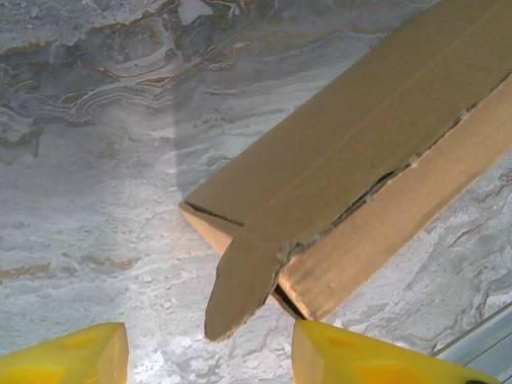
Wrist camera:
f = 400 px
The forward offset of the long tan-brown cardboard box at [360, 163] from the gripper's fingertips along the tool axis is 5 centimeters.
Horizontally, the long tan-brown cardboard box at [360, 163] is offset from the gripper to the right.
